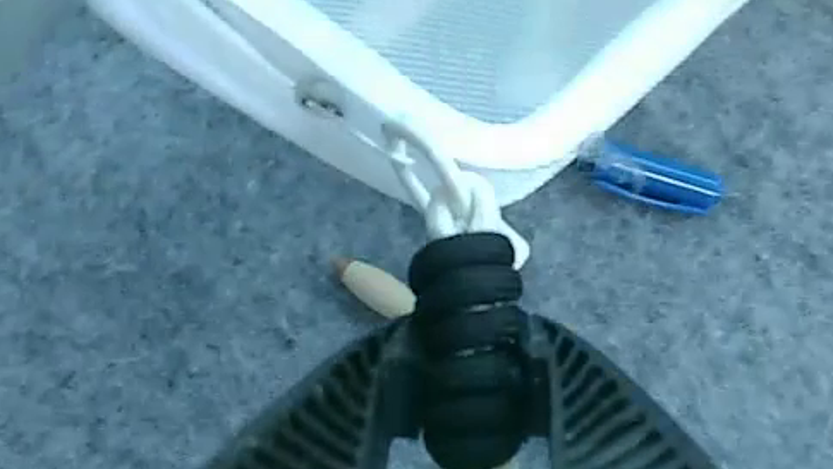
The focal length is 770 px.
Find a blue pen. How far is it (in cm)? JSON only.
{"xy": [638, 176], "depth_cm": 23.6}
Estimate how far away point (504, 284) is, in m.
0.120
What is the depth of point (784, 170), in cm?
24.9
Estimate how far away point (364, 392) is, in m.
0.106
